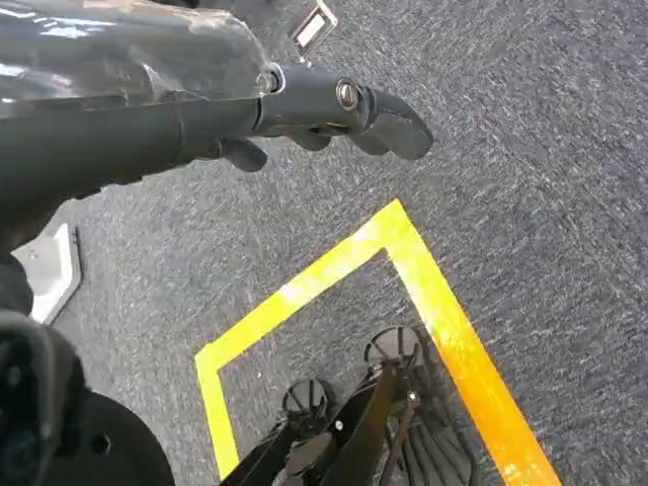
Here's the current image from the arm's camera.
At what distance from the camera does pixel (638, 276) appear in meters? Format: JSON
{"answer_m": 0.403}
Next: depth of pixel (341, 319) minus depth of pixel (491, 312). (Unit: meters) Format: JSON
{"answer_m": 0.126}
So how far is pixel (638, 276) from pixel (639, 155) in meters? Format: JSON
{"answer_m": 0.122}
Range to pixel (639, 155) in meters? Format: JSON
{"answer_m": 0.425}
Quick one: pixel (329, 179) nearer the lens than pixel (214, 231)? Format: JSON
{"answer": true}
